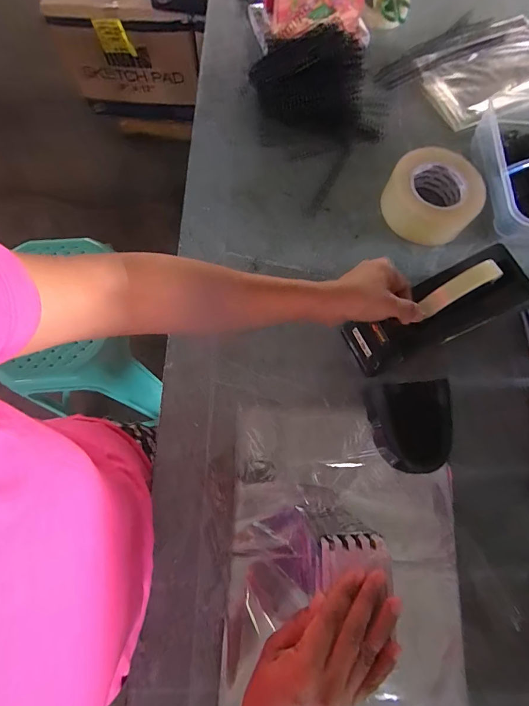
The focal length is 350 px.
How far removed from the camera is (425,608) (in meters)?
0.395

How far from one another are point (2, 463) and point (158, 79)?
1.616 metres

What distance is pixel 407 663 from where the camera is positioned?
380 mm

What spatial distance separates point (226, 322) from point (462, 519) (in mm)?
368

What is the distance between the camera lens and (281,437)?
440 mm

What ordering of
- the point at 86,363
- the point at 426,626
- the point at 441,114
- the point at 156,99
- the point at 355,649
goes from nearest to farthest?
the point at 355,649
the point at 426,626
the point at 441,114
the point at 86,363
the point at 156,99

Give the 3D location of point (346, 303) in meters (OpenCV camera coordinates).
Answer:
(0.079, -0.048, 0.339)

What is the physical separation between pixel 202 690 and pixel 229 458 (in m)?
0.228

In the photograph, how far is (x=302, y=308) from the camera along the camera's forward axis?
340mm

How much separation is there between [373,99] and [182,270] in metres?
0.523

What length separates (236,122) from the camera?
0.569 metres

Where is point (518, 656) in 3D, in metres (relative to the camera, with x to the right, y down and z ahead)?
(0.280, 0.335, 0.389)

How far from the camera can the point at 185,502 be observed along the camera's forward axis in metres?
0.410

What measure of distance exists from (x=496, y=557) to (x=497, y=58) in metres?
0.872

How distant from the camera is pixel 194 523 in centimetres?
40.4

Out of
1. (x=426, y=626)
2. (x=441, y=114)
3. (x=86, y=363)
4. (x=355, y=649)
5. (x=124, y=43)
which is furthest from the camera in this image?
(x=124, y=43)

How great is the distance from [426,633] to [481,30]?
100.9 cm

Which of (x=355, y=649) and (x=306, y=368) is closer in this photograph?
(x=355, y=649)

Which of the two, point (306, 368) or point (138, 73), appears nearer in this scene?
point (306, 368)

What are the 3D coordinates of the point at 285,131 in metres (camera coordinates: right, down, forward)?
(0.033, -0.351, 0.562)

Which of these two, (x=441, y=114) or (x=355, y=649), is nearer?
(x=355, y=649)

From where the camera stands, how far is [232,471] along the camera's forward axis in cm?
42.4

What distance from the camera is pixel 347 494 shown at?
1.372 ft
